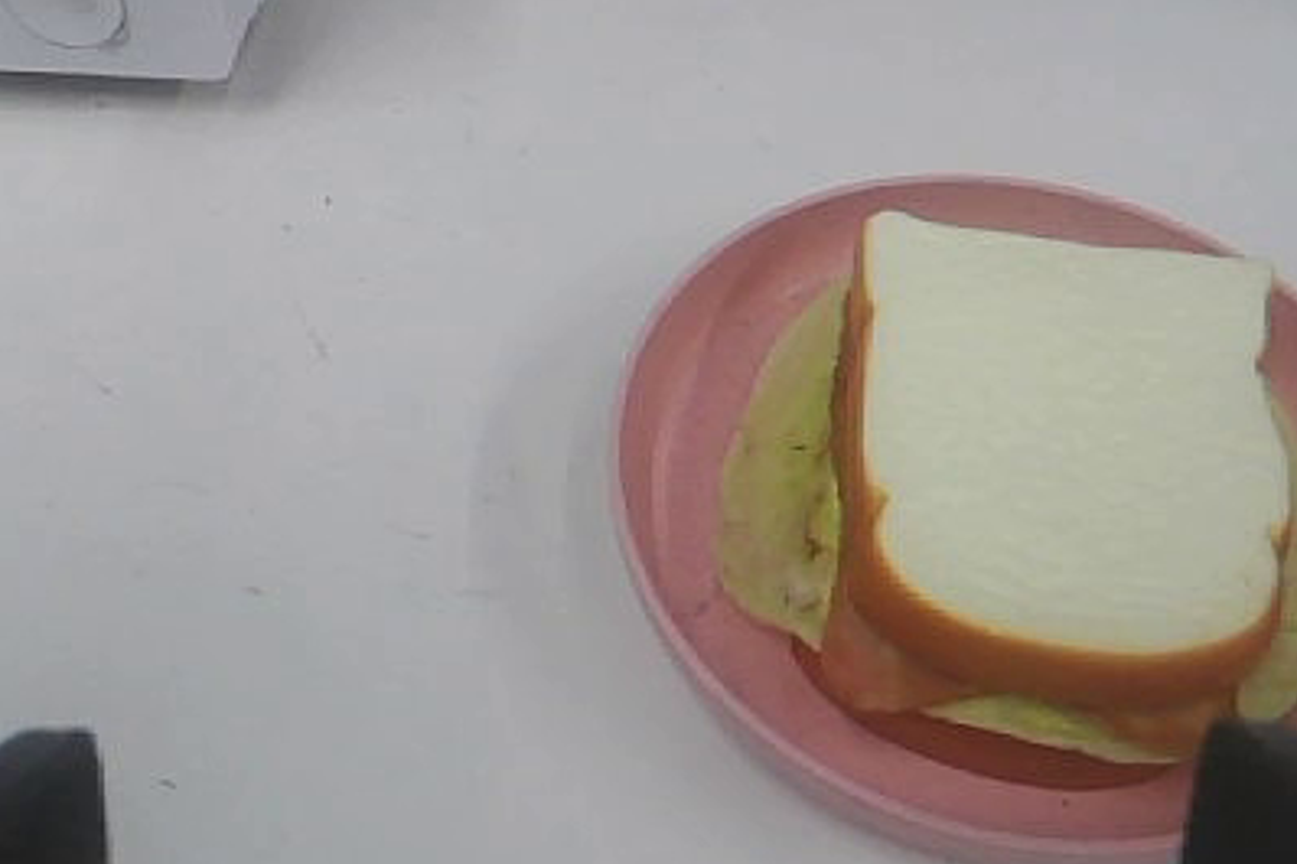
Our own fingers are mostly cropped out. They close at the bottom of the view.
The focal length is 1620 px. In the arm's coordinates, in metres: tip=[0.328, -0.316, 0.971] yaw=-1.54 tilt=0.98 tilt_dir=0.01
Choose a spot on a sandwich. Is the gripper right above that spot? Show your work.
Sandwich: pixel (1054, 467)
Spot straight below the gripper: below the image
Error right in the image ≈ 0.109 m
Error up in the image ≈ 0.169 m
Image right, in the arm's axes = (cos(yaw), sin(yaw)) = (cos(-1.54), sin(-1.54)) = (0.031, -1.000)
Image up, in the arm's axes = (-sin(yaw), cos(yaw)) = (1.000, 0.031)
Move = error right * image right + error up * image up = 0.109 * (0.031, -1.000) + 0.169 * (1.000, 0.031) = (0.172, -0.104) m
New position = tip + move = (0.328, -0.316) + (0.172, -0.104) = (0.500, -0.420) m
Distance to move = sqrt(0.172^2 + (-0.104)^2) = 0.201 m
Lined up (within 0.02 m)? 0.201 >= 0.02, so no
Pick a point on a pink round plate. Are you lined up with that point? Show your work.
Pink round plate: pixel (679, 467)
Spot straight below the gripper: below the image
Error right in the image ≈ 0.025 m
Error up in the image ≈ 0.196 m
Image right, in the arm's axes = (cos(yaw), sin(yaw)) = (cos(-1.54), sin(-1.54)) = (0.031, -1.000)
Image up, in the arm's axes = (-sin(yaw), cos(yaw)) = (1.000, 0.031)
Move = error right * image right + error up * image up = 0.025 * (0.031, -1.000) + 0.196 * (1.000, 0.031) = (0.197, -0.019) m
New position = tip + move = (0.328, -0.316) + (0.197, -0.019) = (0.525, -0.335) m
Distance to move = sqrt(0.197^2 + (-0.019)^2) = 0.198 m
Lined up (within 0.02 m)? 0.198 >= 0.02, so no
